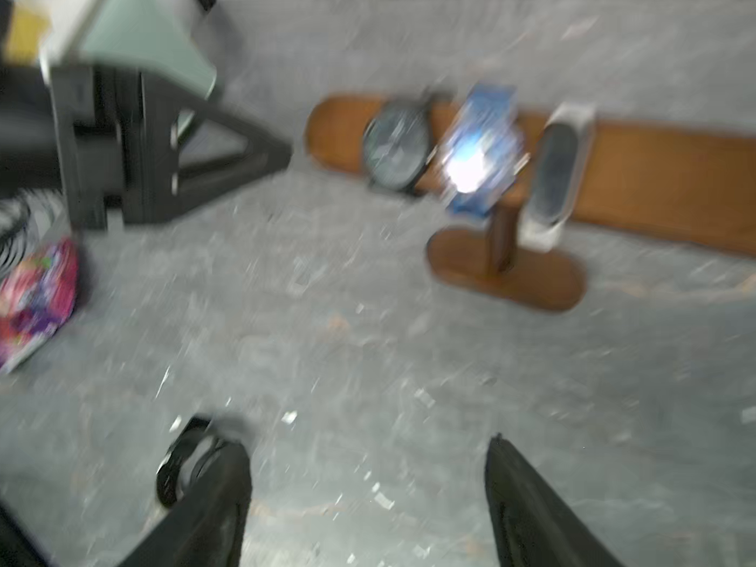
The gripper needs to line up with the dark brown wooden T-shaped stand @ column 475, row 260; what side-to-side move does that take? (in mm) right 86 mm
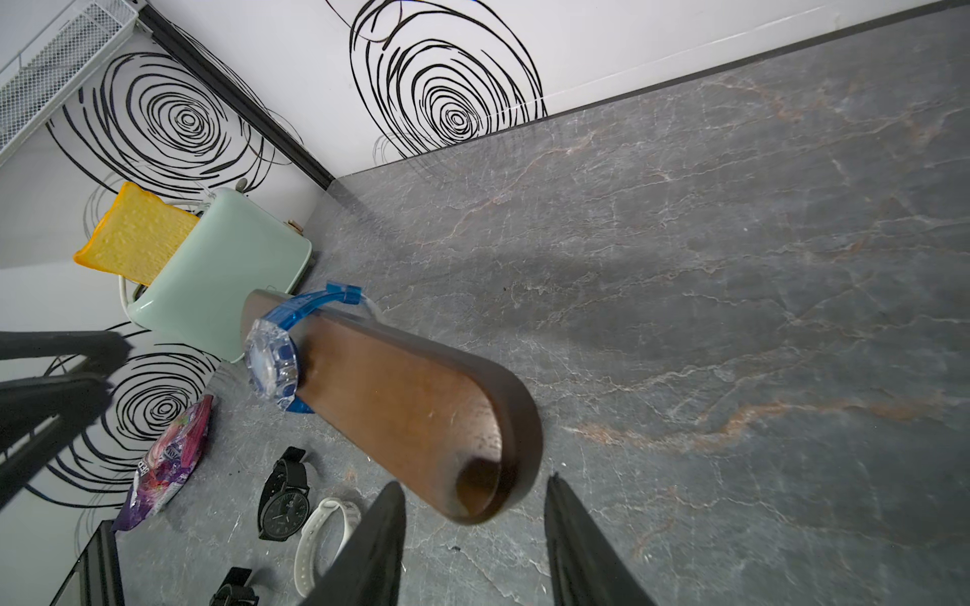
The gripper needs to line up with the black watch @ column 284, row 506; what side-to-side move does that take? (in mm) left 183 mm
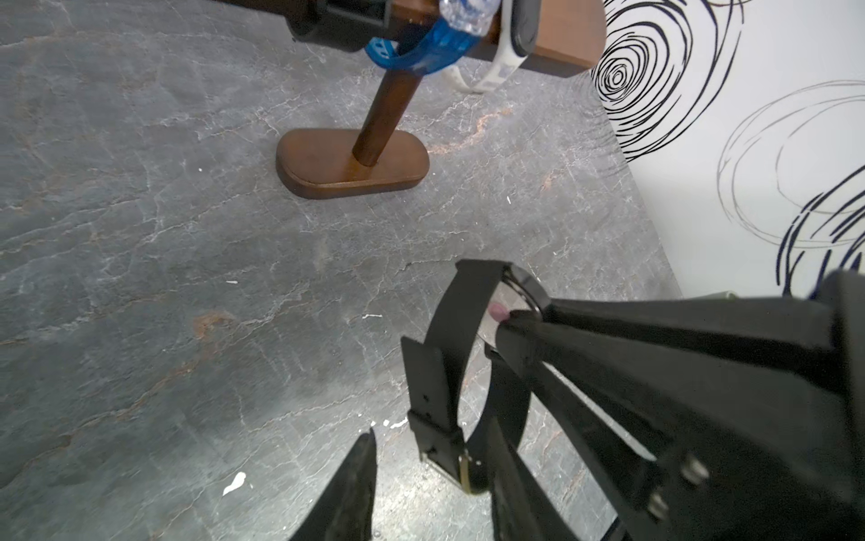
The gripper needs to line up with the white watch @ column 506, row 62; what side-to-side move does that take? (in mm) right 36 mm
